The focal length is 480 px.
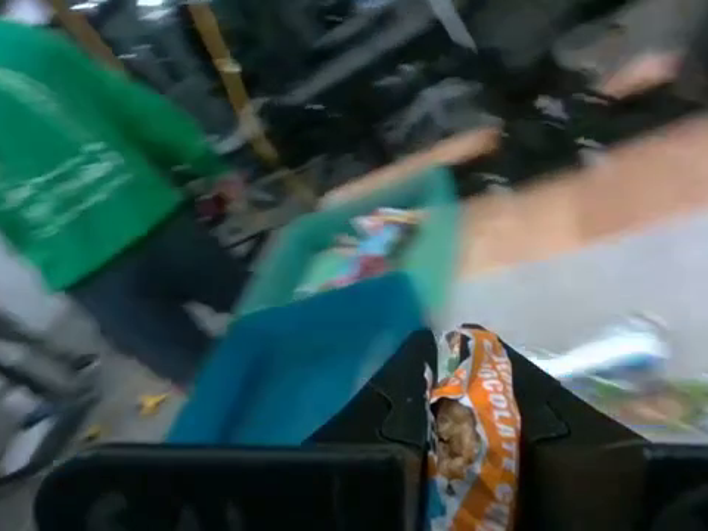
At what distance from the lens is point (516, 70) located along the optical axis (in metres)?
0.468

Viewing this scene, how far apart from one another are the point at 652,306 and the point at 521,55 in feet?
0.903

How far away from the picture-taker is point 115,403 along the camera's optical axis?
2906 mm

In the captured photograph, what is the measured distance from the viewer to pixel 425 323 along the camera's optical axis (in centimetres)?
45.5

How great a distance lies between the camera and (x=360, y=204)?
643 millimetres

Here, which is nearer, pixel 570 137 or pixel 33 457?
pixel 570 137

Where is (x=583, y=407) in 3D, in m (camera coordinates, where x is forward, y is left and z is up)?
(0.064, -0.032, -0.020)

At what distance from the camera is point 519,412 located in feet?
0.215

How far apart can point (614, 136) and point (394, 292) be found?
11.52 inches

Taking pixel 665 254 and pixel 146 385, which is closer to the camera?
pixel 665 254

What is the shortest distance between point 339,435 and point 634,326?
316 mm

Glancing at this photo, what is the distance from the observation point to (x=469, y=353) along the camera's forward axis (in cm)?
8.8

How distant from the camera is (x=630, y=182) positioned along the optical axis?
17.73 inches

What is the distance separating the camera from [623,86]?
1.851 ft

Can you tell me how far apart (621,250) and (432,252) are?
7.04 inches

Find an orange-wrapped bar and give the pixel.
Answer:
(469,428)

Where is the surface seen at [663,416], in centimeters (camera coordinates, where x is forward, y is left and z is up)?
(26.0, -17.8, -8.7)

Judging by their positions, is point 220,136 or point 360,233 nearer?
point 360,233
